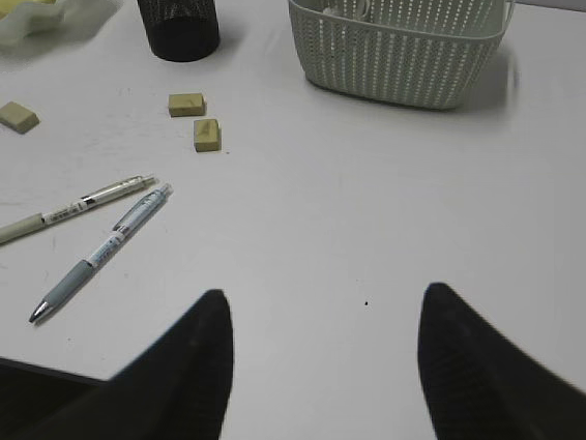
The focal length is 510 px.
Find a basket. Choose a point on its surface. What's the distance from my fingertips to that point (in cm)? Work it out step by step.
Where the fingertips would meet: at (328, 324), depth ≈ 12.1 cm
Basket: at (398, 51), depth ≈ 45.4 cm
Forward = object depth - fingertip depth = 45.4 - 12.1 = 33.3 cm
Right of the fingertips ≈ 5.9 cm
Down from the fingertips ≈ -17.4 cm
Total distance = sqrt(forward^2 + right^2 + down^2) = sqrt(33.3^2 + 5.9^2 + (-17.4)^2) = 38.0 cm
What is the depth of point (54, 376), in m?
0.343
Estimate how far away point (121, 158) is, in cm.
45.8
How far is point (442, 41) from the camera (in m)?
0.437
